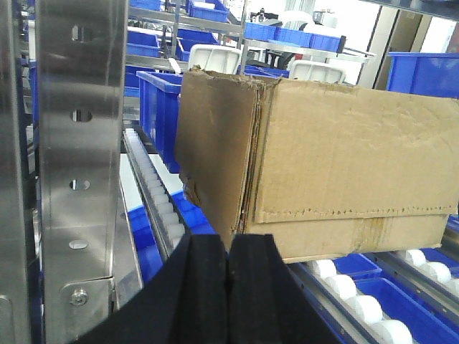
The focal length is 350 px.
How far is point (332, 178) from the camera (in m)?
0.379
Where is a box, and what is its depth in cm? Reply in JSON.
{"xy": [340, 170], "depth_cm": 38.0}
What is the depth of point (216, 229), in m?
0.431
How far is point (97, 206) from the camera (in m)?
0.260
